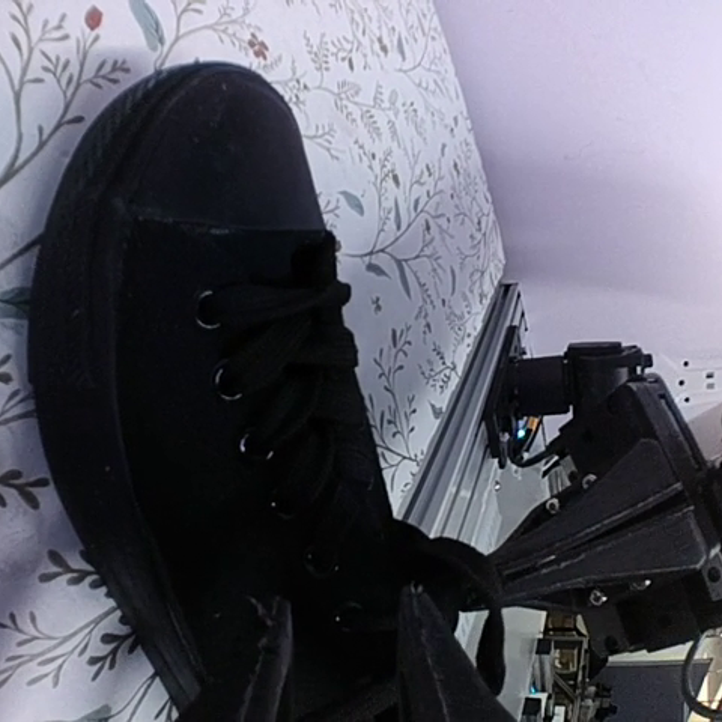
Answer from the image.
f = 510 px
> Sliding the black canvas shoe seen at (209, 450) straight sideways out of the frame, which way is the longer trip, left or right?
right
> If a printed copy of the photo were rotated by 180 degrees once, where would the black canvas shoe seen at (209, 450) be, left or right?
right
